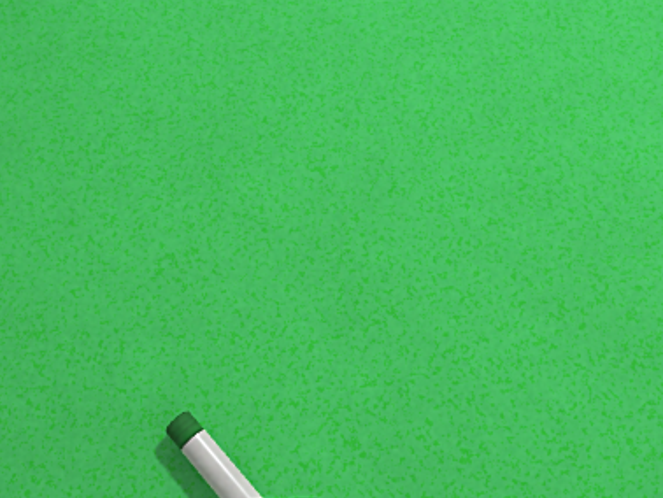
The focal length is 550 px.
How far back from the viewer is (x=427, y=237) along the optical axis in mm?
294

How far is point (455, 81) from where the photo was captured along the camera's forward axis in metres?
0.339

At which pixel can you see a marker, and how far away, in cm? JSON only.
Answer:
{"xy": [225, 479], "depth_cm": 22.1}

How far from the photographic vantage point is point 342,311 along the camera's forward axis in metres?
0.272

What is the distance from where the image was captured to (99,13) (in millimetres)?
339

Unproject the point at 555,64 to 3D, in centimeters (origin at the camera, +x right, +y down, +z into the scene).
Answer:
(13.2, -10.9, 35.1)

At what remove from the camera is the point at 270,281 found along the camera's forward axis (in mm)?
275

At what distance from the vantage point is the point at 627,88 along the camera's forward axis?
34.8 centimetres

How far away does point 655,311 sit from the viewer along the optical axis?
0.288 meters

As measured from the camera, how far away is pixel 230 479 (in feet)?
0.728

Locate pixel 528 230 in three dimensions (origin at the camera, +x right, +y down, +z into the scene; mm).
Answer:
(102, -9, 301)
